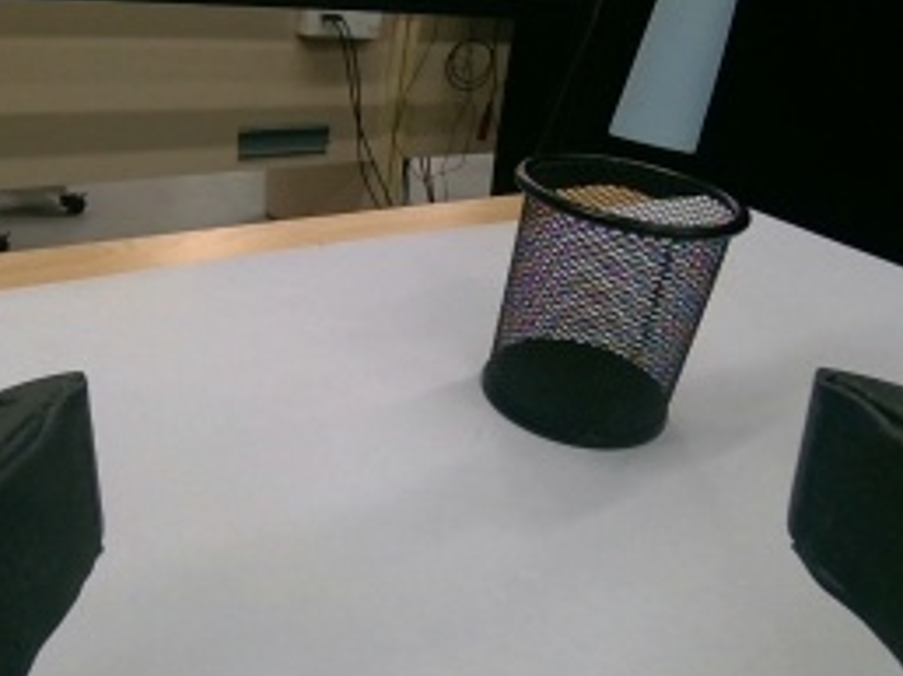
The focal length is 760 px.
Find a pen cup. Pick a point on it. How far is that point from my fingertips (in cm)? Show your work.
Where the fingertips would meet: pixel (426, 408), depth ≈ 11.4 cm
Pen cup: pixel (624, 229), depth ≈ 26.4 cm
Forward = object depth - fingertip depth = 26.4 - 11.4 = 15.0 cm
Right of the fingertips ≈ 8.2 cm
Down from the fingertips ≈ -5.2 cm
Straight-line distance = √(forward² + right² + down²) = √(15.0² + 8.2² + (-5.2)²) = 17.9 cm
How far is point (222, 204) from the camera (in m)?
2.272
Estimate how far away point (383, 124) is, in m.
1.655
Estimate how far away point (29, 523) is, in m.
0.075
